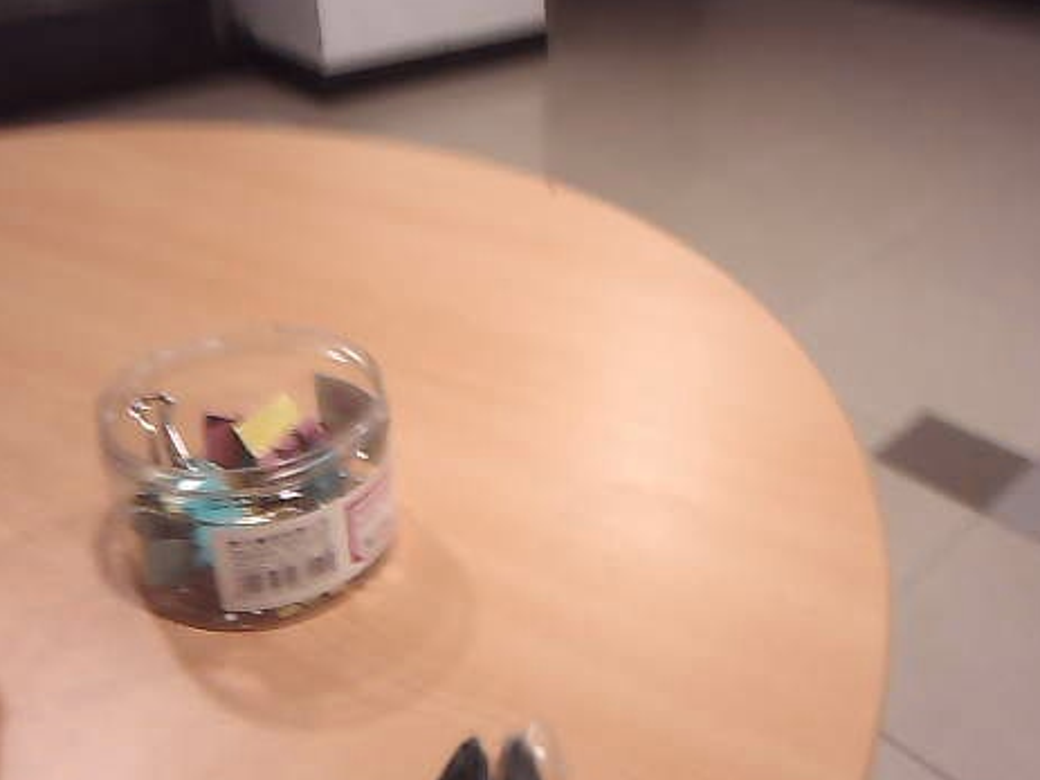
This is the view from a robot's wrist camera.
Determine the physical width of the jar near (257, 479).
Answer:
Roughly 9 cm.
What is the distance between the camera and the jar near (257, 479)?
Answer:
Roughly 34 cm.
